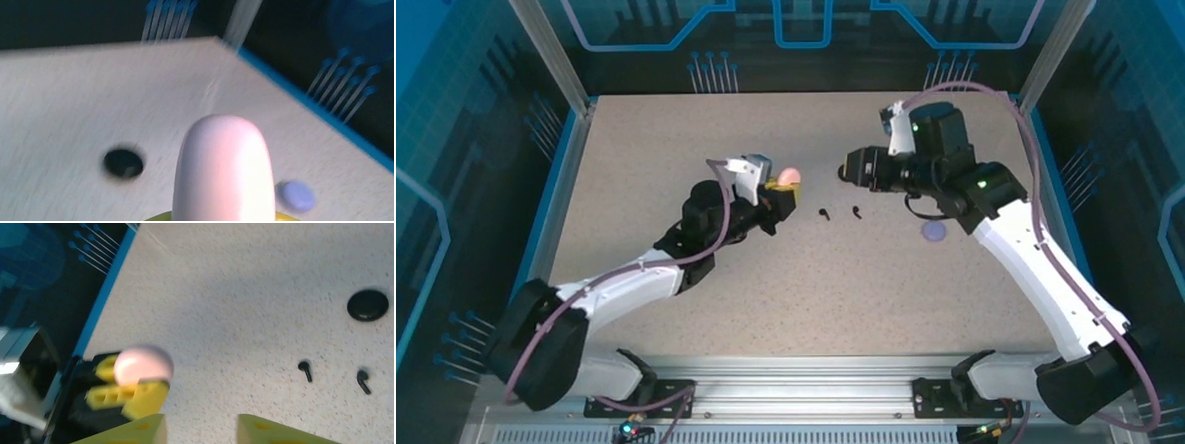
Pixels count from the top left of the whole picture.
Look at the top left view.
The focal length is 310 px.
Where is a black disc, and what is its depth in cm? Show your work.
Position in the image: (124, 162)
Endpoints: (103, 159), (143, 166)
Size in pixels = sqrt((143 - 103)^2 + (166 - 159)^2) = 41 px
Actual size: about 4.7 cm
Distance from the camera = focal length * actual size / size in pixels = 310 * 4.7 / 41 = 35.5 cm
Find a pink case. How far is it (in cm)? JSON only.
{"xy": [223, 204], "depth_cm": 5.9}
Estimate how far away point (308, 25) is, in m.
0.713
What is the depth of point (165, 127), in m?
0.470
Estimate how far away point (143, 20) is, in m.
0.618
